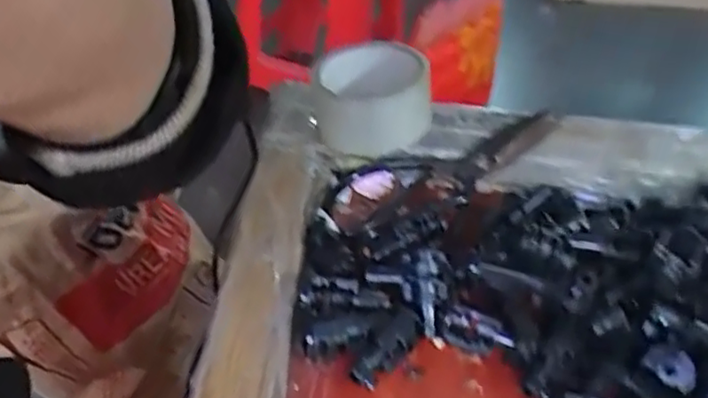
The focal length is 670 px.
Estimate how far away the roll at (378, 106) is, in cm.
50.9
